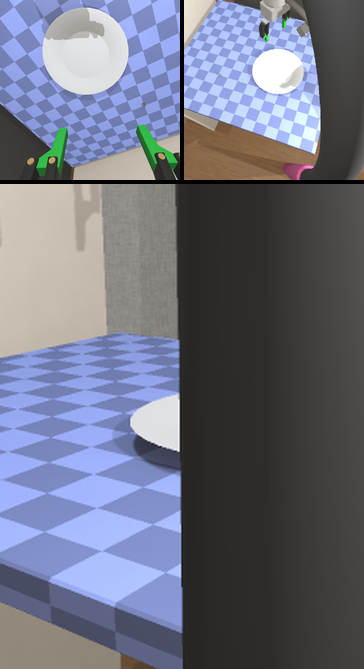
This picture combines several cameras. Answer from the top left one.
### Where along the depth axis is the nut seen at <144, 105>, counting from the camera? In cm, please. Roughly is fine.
About 44 cm.

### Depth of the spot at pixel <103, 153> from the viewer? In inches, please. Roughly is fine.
About 23 in.

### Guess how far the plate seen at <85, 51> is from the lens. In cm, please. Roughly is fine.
About 34 cm.

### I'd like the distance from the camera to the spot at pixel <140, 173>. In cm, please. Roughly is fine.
About 50 cm.

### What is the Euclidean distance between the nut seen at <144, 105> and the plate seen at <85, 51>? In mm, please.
About 284 mm.

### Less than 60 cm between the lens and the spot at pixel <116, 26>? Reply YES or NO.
YES.

